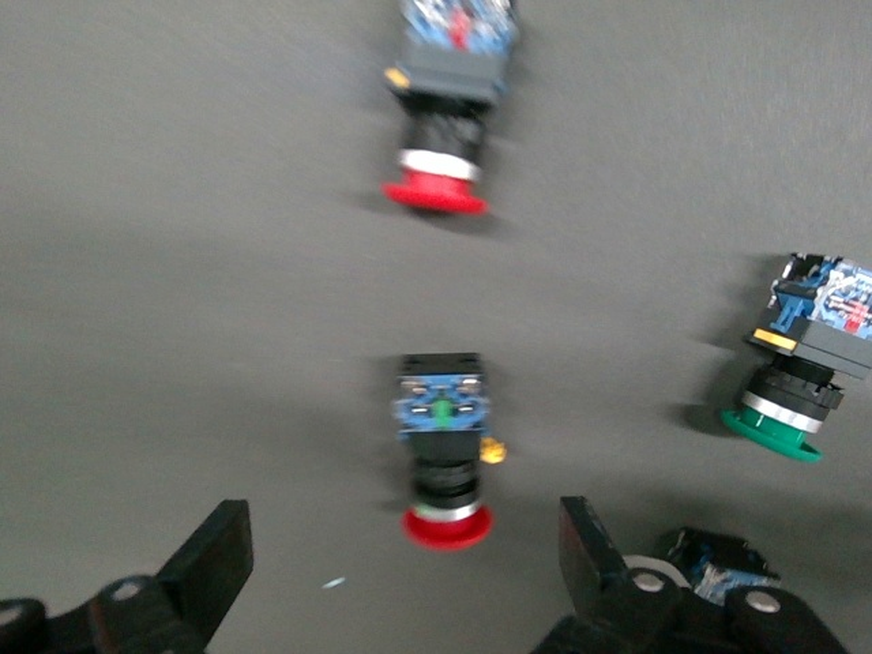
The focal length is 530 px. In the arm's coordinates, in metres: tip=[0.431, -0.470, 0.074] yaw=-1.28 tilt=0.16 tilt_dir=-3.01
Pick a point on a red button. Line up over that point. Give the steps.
Red button: pixel (443, 457)
Where the gripper would land: (417, 460)
Error right in the picture ≈ 0.011 m
Error up in the picture ≈ 0.002 m
Picture right, in the arm's axes = (cos(yaw), sin(yaw)) = (cos(-1.28), sin(-1.28)) = (0.287, -0.958)
Picture up, in the arm's axes = (-sin(yaw), cos(yaw)) = (0.958, 0.287)
Move = error right × picture right + error up × picture up = 0.011 × (0.287, -0.958) + 0.002 × (0.958, 0.287) = (0.005, -0.010) m
New position = tip + move = (0.431, -0.470) + (0.005, -0.010) = (0.436, -0.480) m
Distance to move = √(0.005² + (-0.010)²) = 0.011 m
Lined up already (within 0.02 m)? 0.011 < 0.02, so yes
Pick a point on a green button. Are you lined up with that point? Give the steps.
Green button: pixel (797, 367)
Where the gripper would land: (417, 460)
Error right in the picture ≈ 0.151 m
Error up in the picture ≈ 0.034 m
Picture right, in the arm's axes = (cos(yaw), sin(yaw)) = (cos(-1.28), sin(-1.28)) = (0.287, -0.958)
Picture up, in the arm's axes = (-sin(yaw), cos(yaw)) = (0.958, 0.287)
Move = error right × picture right + error up × picture up = 0.151 × (0.287, -0.958) + 0.034 × (0.958, 0.287) = (0.076, -0.135) m
New position = tip + move = (0.431, -0.470) + (0.076, -0.135) = (0.507, -0.605) m
Distance to move = √(0.076² + (-0.135)²) = 0.155 m
Lined up (within 0.02 m)? 0.155 ≥ 0.02, so no
